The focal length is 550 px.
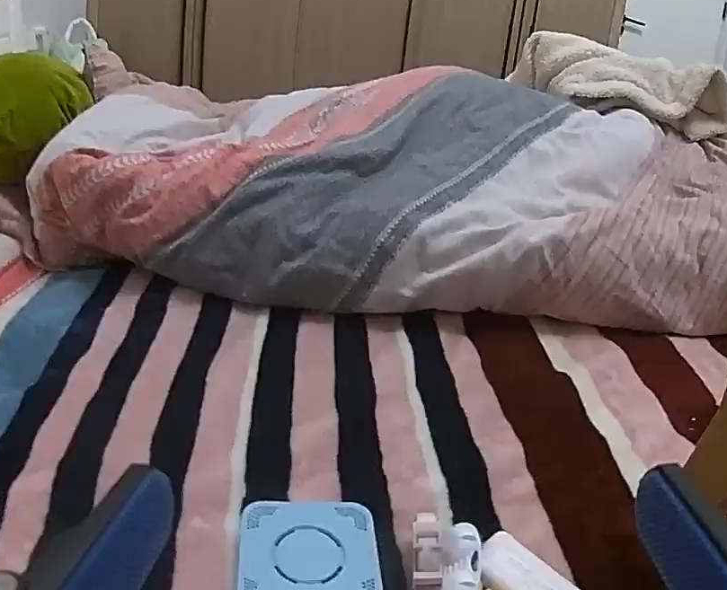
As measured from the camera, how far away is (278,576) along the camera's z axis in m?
0.269

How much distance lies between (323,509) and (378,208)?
12.46 inches

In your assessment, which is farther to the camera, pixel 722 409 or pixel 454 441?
pixel 454 441

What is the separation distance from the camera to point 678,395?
0.448 m

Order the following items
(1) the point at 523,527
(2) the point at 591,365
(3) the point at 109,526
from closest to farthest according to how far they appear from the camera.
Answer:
(3) the point at 109,526
(1) the point at 523,527
(2) the point at 591,365

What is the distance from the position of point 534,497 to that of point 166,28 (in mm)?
2071

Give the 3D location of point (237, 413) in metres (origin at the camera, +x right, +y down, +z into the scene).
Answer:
(-0.099, 0.092, 0.416)

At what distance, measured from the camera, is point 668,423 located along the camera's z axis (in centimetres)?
41.4

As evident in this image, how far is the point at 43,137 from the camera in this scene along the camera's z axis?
0.586 meters

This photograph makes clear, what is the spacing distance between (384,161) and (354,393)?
290 mm

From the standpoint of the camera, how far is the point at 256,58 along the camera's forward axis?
6.328ft

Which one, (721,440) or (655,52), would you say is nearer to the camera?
(721,440)

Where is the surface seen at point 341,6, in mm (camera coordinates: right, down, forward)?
(-98, -1070, 1852)

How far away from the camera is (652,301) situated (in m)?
0.528

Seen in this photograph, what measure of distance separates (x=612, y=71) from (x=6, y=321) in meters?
0.981

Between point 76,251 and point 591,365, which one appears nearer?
point 591,365

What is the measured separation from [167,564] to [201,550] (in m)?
0.024

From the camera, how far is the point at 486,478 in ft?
1.203

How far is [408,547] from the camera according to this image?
31.6 cm

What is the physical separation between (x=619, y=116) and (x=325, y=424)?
2.289 feet

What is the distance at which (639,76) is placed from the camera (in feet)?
2.826

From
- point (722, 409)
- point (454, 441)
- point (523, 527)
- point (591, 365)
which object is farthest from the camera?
point (591, 365)

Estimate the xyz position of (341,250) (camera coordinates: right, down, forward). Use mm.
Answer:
(-22, -43, 528)
